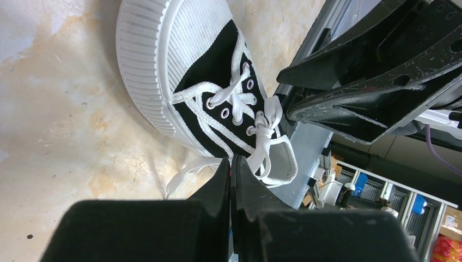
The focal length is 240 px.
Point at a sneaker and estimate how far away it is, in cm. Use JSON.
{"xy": [191, 80], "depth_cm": 15.9}
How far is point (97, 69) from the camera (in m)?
0.144
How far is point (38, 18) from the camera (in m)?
0.114
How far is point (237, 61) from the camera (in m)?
0.177
